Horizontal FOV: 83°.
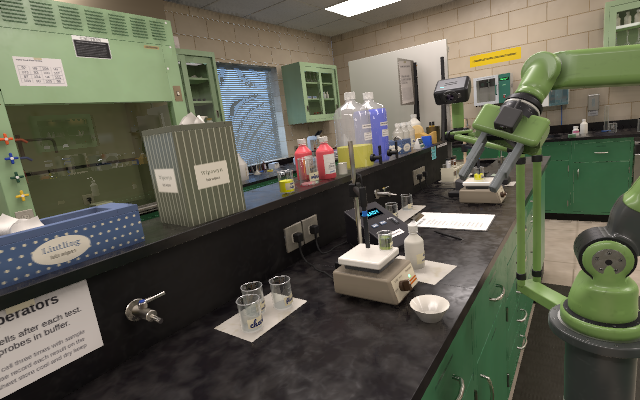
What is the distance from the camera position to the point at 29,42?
208.7cm

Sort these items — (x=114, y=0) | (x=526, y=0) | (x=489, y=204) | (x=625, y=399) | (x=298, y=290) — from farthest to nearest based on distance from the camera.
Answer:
(x=526, y=0) > (x=114, y=0) > (x=489, y=204) > (x=298, y=290) > (x=625, y=399)

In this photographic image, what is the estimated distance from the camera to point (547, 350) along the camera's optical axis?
201.4 cm

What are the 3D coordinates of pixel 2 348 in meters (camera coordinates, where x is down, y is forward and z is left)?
(0.248, 0.604, 0.530)

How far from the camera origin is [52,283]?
0.639 metres

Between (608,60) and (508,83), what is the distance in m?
4.416

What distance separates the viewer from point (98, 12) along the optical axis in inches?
93.38

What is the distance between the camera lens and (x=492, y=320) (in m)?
1.268

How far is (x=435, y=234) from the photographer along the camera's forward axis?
1331 mm

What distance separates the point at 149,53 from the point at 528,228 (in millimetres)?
2792

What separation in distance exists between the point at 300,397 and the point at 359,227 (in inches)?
21.20

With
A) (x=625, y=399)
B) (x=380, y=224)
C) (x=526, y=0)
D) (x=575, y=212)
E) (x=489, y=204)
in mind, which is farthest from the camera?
(x=526, y=0)

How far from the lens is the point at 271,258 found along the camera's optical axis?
112.4cm

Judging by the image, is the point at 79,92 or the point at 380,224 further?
the point at 79,92

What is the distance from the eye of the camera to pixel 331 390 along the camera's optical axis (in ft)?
2.018

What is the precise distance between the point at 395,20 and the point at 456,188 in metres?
4.223

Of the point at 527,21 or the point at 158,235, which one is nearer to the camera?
the point at 158,235

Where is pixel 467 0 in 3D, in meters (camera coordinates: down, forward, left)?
(-2.571, 4.669, -1.901)

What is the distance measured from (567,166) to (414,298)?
13.051 ft

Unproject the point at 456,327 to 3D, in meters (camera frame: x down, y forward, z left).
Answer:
(0.273, 0.775, -0.292)

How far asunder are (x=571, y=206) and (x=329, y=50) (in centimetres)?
408.9

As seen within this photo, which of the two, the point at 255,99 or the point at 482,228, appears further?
the point at 255,99

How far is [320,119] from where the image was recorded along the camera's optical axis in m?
5.179
